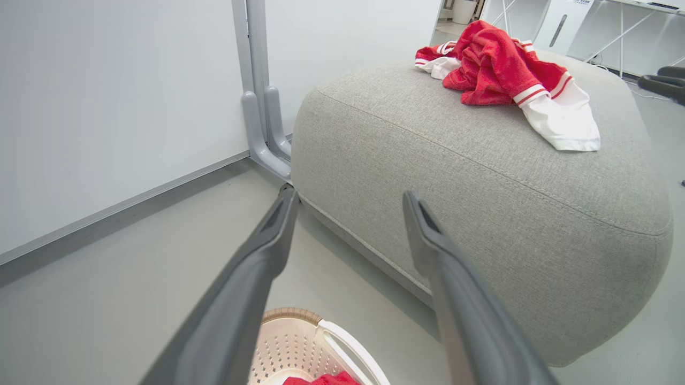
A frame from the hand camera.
1. What's the distance from my viewpoint to the cream basket located at (299, 341)?
[A] 34.1 cm [B] 73.6 cm [C] 158.8 cm [D] 15.8 cm
[A] 34.1 cm
2. Please tell me the depth of the grey seat located at (454, 186) as seen from the camera.
[A] 8.0 cm [B] 61.6 cm [C] 31.2 cm [D] 15.8 cm
[C] 31.2 cm
3. Where along the depth axis is point (621, 206), counting from the camera?
[A] 11.6 cm [B] 25.2 cm [C] 54.4 cm [D] 117.6 cm
[B] 25.2 cm
